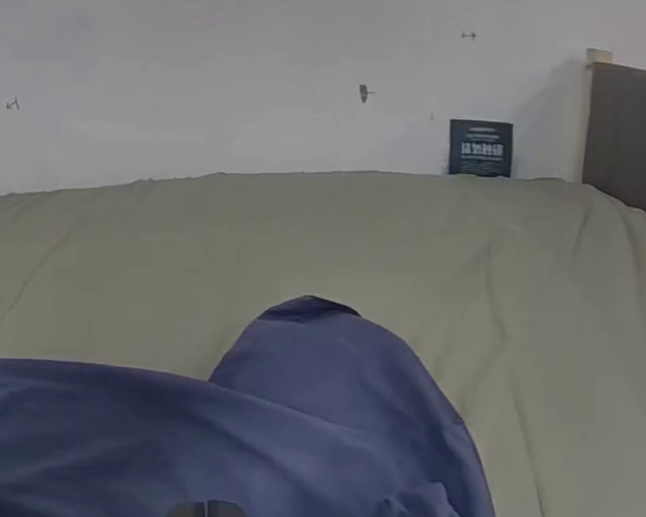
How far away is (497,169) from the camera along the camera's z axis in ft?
3.903

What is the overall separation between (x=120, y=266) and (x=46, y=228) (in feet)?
1.017

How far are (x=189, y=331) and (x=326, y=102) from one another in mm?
824

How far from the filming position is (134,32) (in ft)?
3.347

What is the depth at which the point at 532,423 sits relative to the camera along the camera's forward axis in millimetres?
365

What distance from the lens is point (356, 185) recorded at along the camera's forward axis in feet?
3.201

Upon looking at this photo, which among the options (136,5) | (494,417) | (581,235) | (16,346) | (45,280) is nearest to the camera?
(494,417)

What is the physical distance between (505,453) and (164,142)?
110.5cm

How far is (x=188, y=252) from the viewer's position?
66.4 centimetres

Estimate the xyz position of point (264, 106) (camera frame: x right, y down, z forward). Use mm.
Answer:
(-135, -393, 1121)

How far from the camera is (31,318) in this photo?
0.485 metres

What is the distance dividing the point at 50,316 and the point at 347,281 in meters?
0.388

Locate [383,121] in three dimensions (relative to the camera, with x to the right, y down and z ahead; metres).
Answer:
(0.167, -0.352, 1.144)

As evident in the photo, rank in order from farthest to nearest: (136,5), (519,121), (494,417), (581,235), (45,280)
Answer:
(519,121), (136,5), (581,235), (45,280), (494,417)

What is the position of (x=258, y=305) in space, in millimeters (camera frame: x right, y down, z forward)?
(-76, 55, 522)

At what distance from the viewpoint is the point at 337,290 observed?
55.9 cm

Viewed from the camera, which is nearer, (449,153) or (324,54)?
(324,54)

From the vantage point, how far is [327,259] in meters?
0.640

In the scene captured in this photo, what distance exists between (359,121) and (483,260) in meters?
0.634

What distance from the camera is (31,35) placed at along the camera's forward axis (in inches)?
38.94

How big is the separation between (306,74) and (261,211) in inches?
18.53

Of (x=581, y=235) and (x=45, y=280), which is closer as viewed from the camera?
(x=45, y=280)

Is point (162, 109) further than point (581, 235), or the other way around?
point (162, 109)
